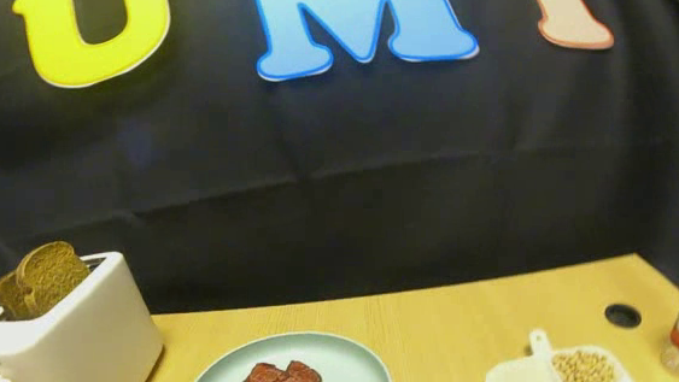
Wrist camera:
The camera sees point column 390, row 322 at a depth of 43.9 cm.
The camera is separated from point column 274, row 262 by 56.6 cm.
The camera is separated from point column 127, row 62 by 49.4 cm.
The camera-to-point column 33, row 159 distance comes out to 50.8 cm.
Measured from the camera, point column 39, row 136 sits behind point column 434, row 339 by 11.1 cm.
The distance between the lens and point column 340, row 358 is 36.3 cm.
